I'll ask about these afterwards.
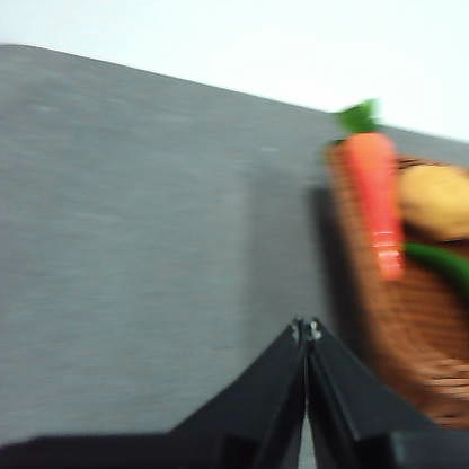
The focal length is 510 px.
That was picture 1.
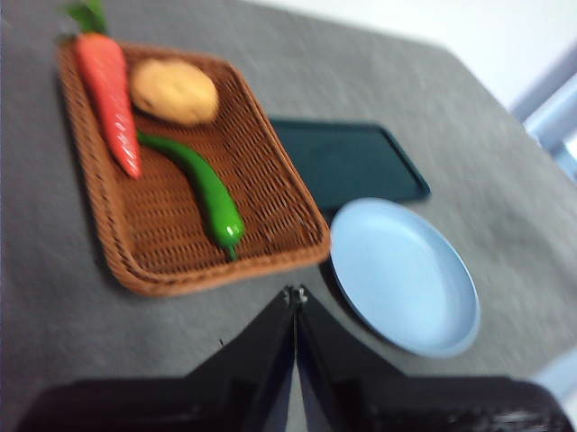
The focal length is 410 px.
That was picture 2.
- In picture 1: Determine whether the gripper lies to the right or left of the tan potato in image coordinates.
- Left
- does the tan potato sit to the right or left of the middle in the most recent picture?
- Left
